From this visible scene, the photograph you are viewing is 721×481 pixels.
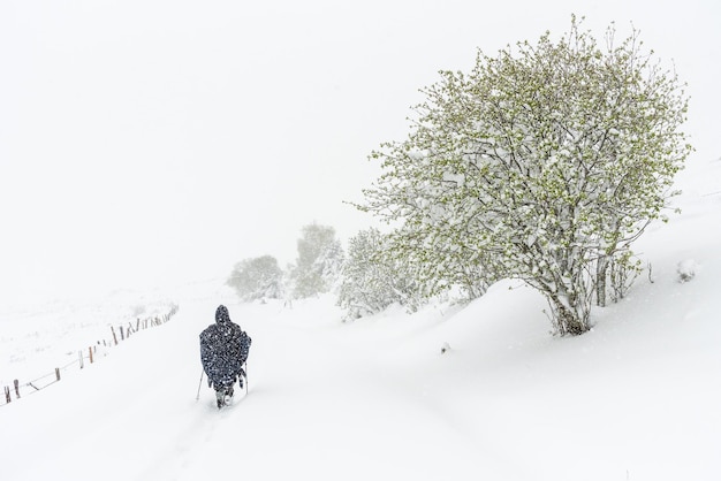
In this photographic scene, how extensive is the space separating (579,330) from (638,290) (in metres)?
1.55

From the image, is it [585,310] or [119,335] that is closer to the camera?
[585,310]

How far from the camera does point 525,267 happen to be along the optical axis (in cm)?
878

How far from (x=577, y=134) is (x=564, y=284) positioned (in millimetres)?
3066

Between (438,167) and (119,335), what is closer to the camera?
(438,167)

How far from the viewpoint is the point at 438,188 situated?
923 cm

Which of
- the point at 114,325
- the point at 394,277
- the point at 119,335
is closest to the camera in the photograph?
the point at 394,277

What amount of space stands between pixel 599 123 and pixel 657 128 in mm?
2202

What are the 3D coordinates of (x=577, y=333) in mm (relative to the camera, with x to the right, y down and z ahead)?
(4665, 1992, 9445)

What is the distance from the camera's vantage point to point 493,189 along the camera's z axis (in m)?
8.23

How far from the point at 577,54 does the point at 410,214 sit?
15.1ft

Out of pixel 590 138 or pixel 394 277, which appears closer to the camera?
pixel 590 138

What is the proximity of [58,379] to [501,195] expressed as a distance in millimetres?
21115

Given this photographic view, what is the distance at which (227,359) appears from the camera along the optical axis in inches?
427

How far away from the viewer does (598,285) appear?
982 centimetres

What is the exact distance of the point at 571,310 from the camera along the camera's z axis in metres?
9.12

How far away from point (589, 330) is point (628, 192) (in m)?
2.97

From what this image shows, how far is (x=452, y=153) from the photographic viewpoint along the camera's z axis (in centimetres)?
820

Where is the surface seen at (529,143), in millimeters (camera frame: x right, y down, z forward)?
(3260, -1880, 8492)

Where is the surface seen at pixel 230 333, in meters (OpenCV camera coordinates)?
(-3.39, 2.43, 11.50)

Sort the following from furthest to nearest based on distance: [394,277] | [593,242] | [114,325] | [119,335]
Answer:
[114,325]
[119,335]
[394,277]
[593,242]

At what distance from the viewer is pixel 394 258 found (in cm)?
963

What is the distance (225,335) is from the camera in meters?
11.4
